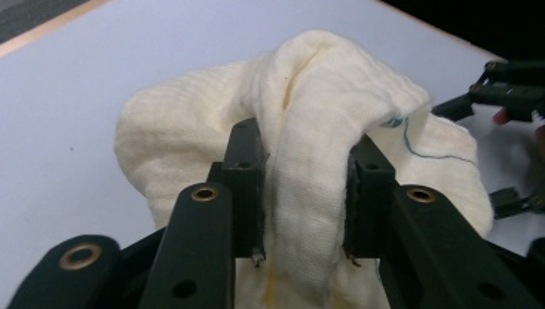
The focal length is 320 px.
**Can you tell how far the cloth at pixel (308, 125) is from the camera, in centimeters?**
about 9.3 centimetres

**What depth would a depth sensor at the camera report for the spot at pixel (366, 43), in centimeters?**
about 35.0 centimetres

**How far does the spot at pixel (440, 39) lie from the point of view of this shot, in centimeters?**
about 36.5 centimetres

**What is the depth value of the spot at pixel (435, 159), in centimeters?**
about 13.1 centimetres

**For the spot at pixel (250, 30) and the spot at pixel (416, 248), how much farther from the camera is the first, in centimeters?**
about 28.2 centimetres

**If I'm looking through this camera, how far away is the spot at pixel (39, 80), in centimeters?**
about 28.2 centimetres

